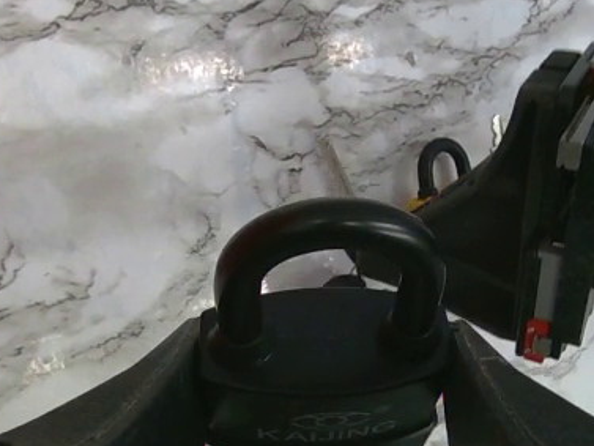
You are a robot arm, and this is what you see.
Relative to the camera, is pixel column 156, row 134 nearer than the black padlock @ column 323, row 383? no
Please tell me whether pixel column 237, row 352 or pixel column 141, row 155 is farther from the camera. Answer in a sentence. Of pixel column 237, row 352 and pixel column 141, row 155, the more remote from the camera is pixel column 141, row 155.
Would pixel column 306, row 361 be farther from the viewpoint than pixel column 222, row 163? no
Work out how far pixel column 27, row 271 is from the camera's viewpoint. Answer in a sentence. Measured from the camera, pixel column 27, row 271 is 25.4 centimeters away.
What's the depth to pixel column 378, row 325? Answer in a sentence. From the viewpoint of this photo, pixel column 378, row 325 is 12.8 centimeters away.
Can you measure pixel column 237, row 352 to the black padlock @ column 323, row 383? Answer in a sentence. The estimated distance from the black padlock @ column 323, row 383 to pixel column 237, row 352 is 1.8 centimeters.
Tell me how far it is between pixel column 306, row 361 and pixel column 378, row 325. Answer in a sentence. Pixel column 306, row 361 and pixel column 378, row 325 sit about 1.8 centimeters from each other.
